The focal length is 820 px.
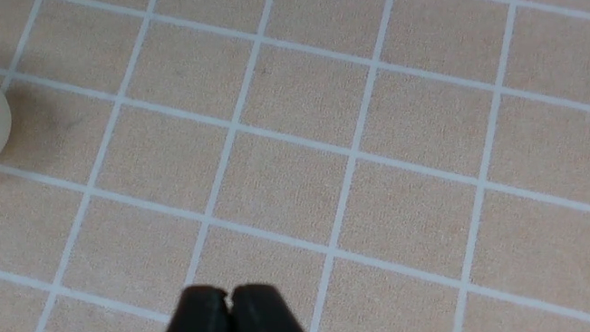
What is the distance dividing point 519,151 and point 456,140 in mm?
23

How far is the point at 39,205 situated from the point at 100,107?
4.6cm

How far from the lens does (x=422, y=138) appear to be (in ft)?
1.054

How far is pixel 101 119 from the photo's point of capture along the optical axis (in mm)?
320

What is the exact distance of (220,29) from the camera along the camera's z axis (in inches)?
13.14

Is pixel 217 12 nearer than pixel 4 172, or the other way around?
pixel 4 172

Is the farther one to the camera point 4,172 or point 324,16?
point 324,16

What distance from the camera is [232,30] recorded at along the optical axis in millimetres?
334

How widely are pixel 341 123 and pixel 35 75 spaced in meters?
0.125

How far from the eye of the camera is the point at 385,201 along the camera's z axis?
31.3 centimetres

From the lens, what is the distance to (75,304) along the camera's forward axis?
0.297 meters

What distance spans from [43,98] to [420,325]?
0.168m

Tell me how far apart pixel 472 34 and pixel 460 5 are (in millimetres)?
14

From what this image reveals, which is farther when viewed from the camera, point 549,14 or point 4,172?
point 549,14

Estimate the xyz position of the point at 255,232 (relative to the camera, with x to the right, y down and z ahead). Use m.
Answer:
(-0.015, 0.025, 0.308)

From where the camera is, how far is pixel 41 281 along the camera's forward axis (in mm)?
299

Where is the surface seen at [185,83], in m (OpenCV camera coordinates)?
(-0.044, -0.033, 0.326)

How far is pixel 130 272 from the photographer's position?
0.989 ft

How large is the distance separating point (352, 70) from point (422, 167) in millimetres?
47

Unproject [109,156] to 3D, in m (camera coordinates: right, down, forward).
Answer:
(-0.072, -0.004, 0.315)

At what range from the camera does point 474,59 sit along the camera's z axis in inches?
13.08
